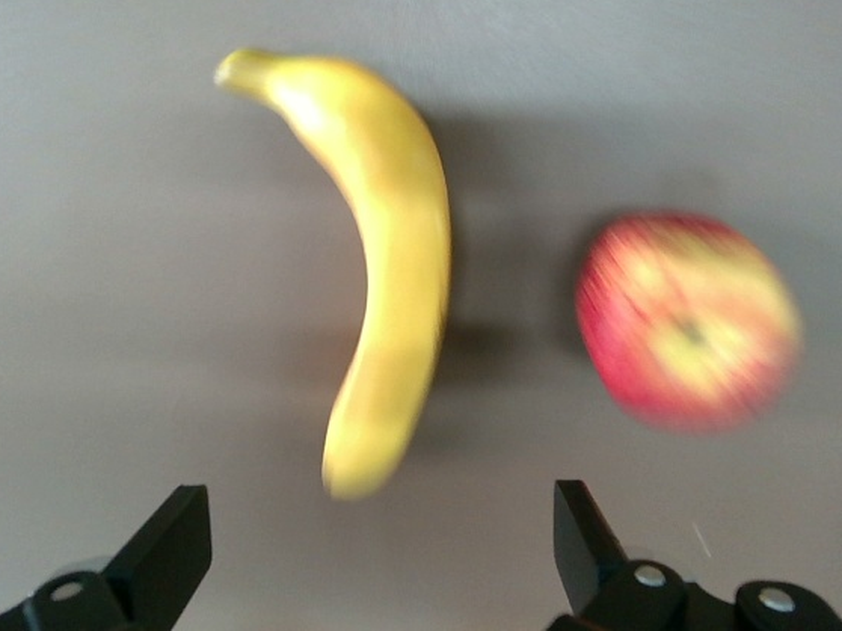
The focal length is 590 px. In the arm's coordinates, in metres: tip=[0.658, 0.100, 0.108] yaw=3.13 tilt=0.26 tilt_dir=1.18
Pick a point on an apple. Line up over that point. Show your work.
Apple: pixel (691, 329)
Going straight down, the gripper lands at: (414, 370)
Offset right in the picture ≈ 0.098 m
Offset up in the picture ≈ 0.029 m
Picture right, in the arm's axes = (cos(yaw), sin(yaw)) = (cos(3.13), sin(3.13)) = (-1.000, 0.012)
Picture up, in the arm's axes = (-sin(yaw), cos(yaw)) = (-0.012, -1.000)
Move = offset right * picture right + offset up * picture up = 0.098 * (-1.000, 0.012) + 0.029 * (-0.012, -1.000) = (-0.098, -0.028) m
Goal = tip + move = (0.658, 0.100) + (-0.098, -0.028) = (0.560, 0.072) m
Distance to move = sqrt((-0.098)^2 + (-0.028)^2) = 0.102 m
Lined up before moving (within 0.02 m)? 0.102 >= 0.02, so no
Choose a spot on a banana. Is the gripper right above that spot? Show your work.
Banana: pixel (352, 121)
Going straight down, the gripper lands at: (414, 370)
Offset right in the picture ≈ -0.023 m
Offset up in the picture ≈ 0.097 m
Picture right, in the arm's axes = (cos(yaw), sin(yaw)) = (cos(3.13), sin(3.13)) = (-1.000, 0.012)
Picture up, in the arm's axes = (-sin(yaw), cos(yaw)) = (-0.012, -1.000)
Move = offset right * picture right + offset up * picture up = -0.023 * (-1.000, 0.012) + 0.097 * (-0.012, -1.000) = (0.022, -0.097) m
Goal = tip + move = (0.658, 0.100) + (0.022, -0.097) = (0.680, 0.003) m
Distance to move = sqrt(0.022^2 + (-0.097)^2) = 0.099 m
Lined up (within 0.02 m)? 0.099 >= 0.02, so no
